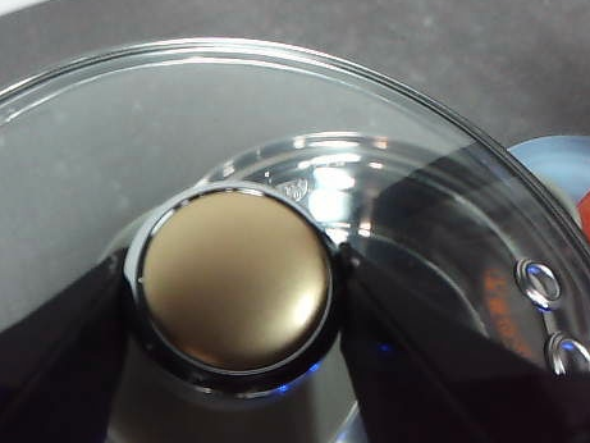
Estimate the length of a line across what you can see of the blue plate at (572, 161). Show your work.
Actual size ≈ 5.7 cm
Edge pixels: (570, 136), (570, 197)
Apparent size = 197 − 136 = 61 px
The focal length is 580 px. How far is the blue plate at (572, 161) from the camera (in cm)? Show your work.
Depth = focal length × actual size / apparent size = 580 × 5.7 / 61 = 54.2 cm
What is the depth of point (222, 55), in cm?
19.1
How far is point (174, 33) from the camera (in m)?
0.686
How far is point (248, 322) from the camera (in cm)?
10.4
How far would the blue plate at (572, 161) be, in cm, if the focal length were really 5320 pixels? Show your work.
Depth = focal length × actual size / apparent size = 5320 × 5.7 / 61 = 497.1 cm
